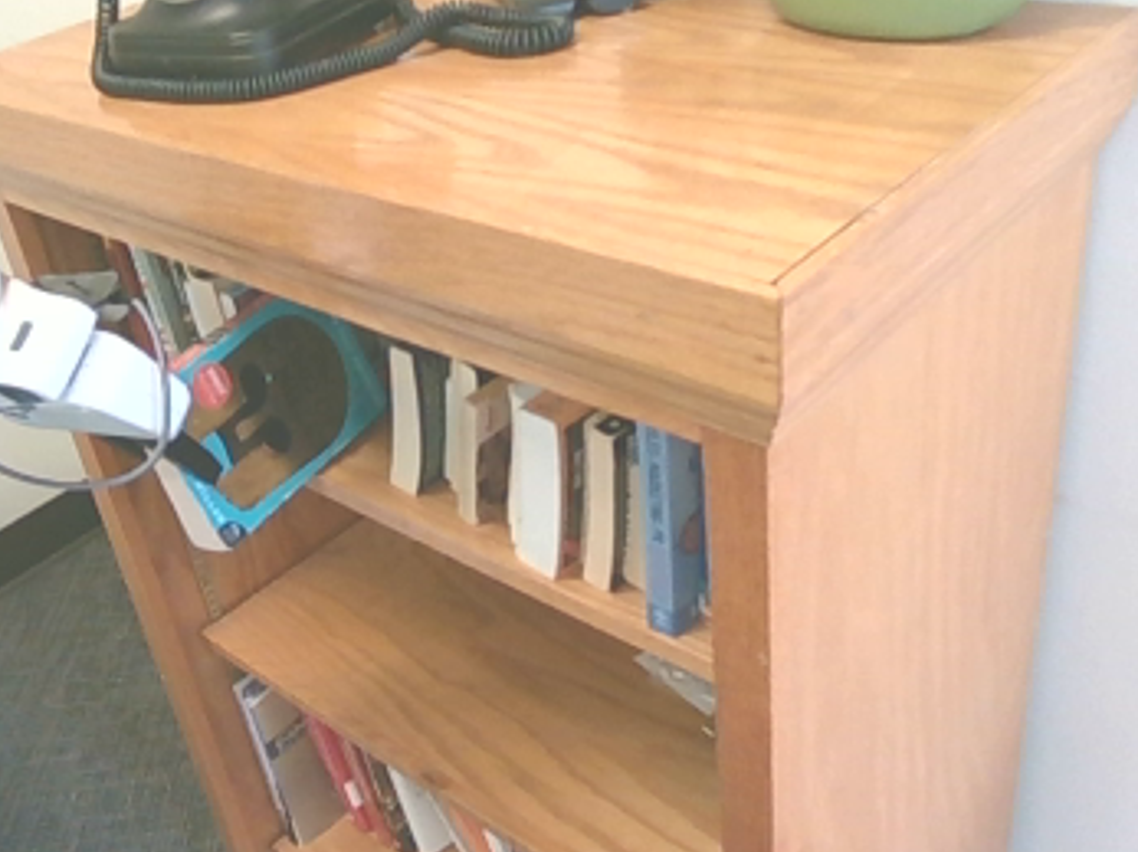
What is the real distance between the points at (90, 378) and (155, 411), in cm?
4.6
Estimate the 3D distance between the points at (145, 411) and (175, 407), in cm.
2.1
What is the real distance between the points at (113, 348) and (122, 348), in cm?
0.6
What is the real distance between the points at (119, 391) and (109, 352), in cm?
2.5
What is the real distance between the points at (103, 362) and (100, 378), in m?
0.01
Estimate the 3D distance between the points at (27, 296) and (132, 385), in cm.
8.6
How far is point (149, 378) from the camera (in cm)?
80.7
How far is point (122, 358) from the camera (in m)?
0.80
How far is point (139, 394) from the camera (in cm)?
80.2
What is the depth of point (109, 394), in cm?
79.1
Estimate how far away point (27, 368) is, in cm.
77.7
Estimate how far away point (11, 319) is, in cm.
79.6
